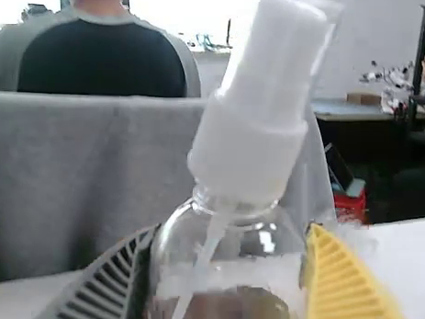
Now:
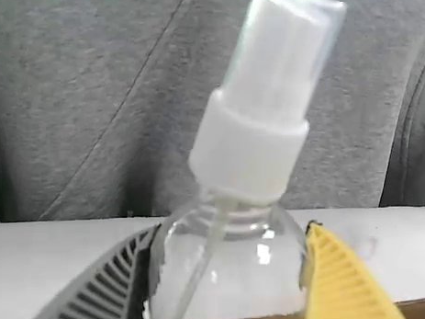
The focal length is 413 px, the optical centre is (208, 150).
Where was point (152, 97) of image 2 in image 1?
[87, 193]
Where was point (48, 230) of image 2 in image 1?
[23, 283]
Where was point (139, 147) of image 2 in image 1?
[80, 224]
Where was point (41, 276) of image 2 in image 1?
[25, 308]
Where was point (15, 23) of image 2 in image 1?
[1, 157]
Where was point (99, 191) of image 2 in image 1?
[54, 256]
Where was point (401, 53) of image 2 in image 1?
hidden
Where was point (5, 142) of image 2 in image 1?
out of view
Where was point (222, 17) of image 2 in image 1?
[126, 144]
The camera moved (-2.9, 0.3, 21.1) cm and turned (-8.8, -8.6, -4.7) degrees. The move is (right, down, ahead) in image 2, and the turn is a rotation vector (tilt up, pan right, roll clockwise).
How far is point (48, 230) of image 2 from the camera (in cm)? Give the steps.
In image 1: (23, 283)
Lens distortion: small
Without the rotation = (23, 283) rotated by (8.8, 8.6, 4.7) degrees = (91, 199)
Shift in x = 91 − 48 = 43 px
Pixels from centre = 91 − 208 = -117 px
Depth = (focal length × move right − pixels from centre × move ahead) / shift = (413 × (-2.9) − (-117) × 21.1) / 43 = (-1197.7 − (-2468.7)) / 43 = 1271 / 43 = 29.6 cm
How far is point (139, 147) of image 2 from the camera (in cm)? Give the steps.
In image 1: (80, 224)
Lens distortion: small
Without the rotation = (80, 224) rotated by (8.8, 8.6, 4.7) degrees = (144, 151)
Shift in x = 144 − 139 = 5 px, too small to triangulate
Depth ≈ 31.8 cm
